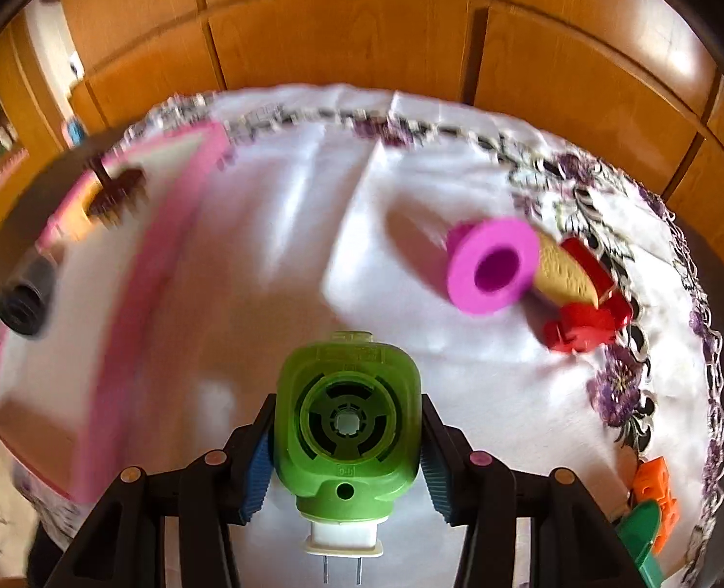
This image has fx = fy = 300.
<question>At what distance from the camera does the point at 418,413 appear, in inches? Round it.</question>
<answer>4</answer>
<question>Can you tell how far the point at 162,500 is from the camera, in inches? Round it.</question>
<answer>2</answer>
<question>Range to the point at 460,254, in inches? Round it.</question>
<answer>5</answer>
